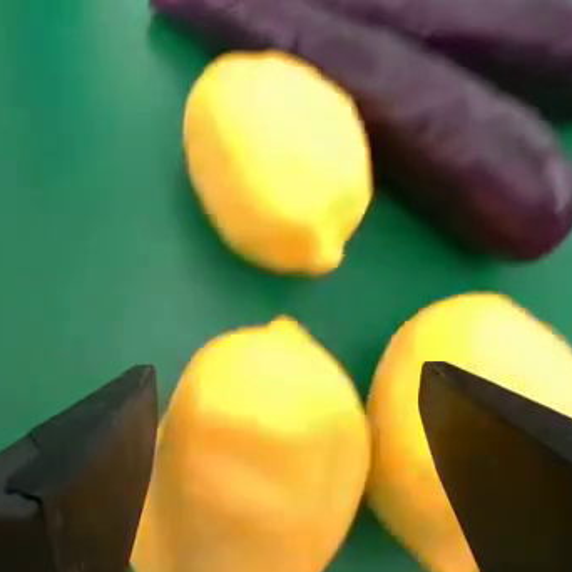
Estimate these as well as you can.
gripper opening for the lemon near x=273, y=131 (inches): 2.1
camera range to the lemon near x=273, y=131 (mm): 145
